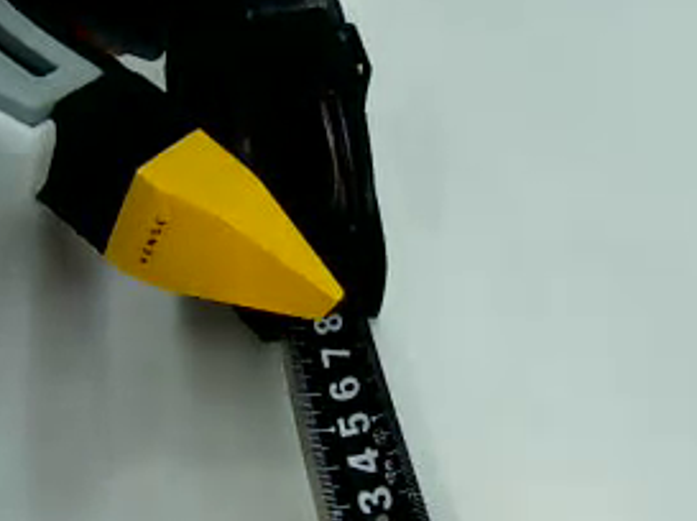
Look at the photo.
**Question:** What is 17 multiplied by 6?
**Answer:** 17 multiplied by 6 is 102.

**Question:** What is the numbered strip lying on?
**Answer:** A plain, pale surface.

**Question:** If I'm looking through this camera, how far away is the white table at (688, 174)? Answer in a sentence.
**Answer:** The distance between the lens and the white table at (688, 174) is 179mm.

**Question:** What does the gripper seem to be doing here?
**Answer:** It seems to be handling a tape measure with its blade pulled out.

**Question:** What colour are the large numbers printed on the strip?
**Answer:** The large numbers are white.

